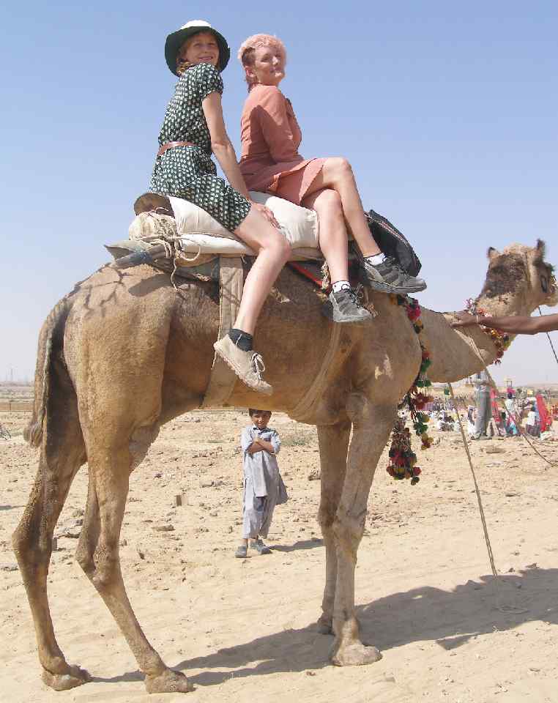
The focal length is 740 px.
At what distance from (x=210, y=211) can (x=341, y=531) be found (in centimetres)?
238

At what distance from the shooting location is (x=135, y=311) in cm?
454

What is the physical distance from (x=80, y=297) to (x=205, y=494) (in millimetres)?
9031

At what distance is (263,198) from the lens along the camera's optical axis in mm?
5234

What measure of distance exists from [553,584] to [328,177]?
431 cm

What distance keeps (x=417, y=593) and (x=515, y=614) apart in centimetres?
100

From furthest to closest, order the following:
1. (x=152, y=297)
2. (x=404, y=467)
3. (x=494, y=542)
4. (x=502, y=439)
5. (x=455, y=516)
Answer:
(x=502, y=439), (x=455, y=516), (x=494, y=542), (x=404, y=467), (x=152, y=297)

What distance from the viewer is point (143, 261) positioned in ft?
15.3

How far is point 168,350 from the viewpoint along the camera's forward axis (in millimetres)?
4730

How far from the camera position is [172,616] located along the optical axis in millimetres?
6406

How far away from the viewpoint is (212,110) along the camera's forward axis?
486 cm

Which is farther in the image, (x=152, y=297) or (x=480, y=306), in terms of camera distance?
(x=480, y=306)

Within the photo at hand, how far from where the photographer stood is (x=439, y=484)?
45.3 ft

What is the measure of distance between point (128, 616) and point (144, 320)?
1.87 metres

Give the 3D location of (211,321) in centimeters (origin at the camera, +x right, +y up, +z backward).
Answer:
(-43, 19, -475)

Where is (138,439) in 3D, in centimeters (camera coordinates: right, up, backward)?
(-89, -55, -467)

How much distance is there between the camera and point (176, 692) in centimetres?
470

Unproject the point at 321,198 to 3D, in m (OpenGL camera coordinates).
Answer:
(0.30, 1.08, -5.23)

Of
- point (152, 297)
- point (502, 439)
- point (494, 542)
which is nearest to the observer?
point (152, 297)

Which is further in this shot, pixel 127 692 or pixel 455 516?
pixel 455 516

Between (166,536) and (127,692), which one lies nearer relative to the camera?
(127,692)

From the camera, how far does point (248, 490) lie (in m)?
9.47

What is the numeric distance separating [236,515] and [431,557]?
160 inches
